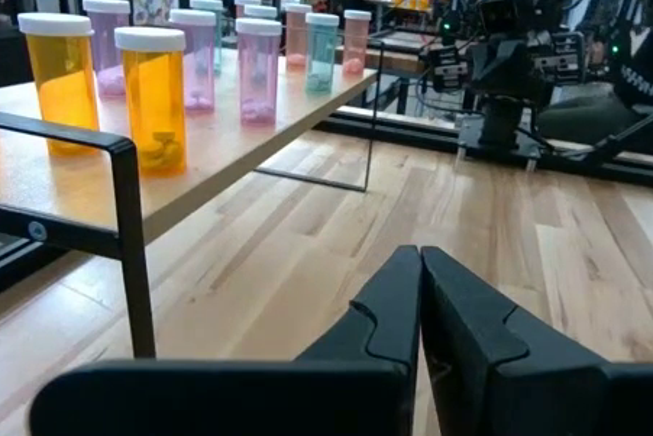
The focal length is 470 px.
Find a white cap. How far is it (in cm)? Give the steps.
Position in the image: (135, 38)
Endpoints: (115, 39), (184, 39)
Span in pixels = 184 - 115 = 69 px
Actual span ≈ 3.0 cm
Depth = focal length × actual span / span in pixels = 470 × 3.0 / 69 = 20.4 cm
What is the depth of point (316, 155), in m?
0.68
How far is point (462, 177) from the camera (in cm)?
66.9
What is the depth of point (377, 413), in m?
0.04
